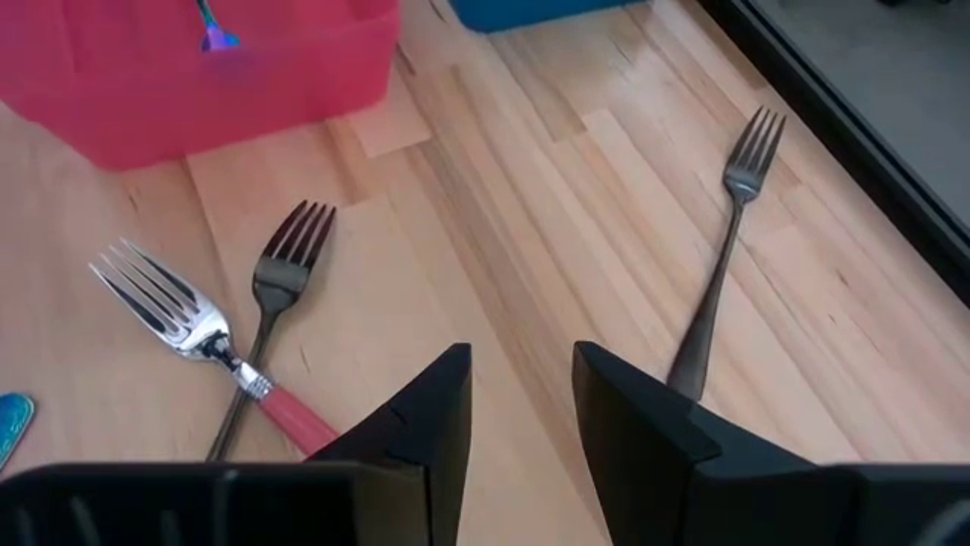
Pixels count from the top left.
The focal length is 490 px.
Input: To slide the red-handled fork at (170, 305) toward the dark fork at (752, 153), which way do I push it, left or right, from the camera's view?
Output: Right.
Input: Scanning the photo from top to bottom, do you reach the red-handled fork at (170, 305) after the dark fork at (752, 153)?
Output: Yes.
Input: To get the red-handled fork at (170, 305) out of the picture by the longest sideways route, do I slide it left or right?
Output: Right.
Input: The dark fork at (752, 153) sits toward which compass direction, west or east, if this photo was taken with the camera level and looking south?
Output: West.
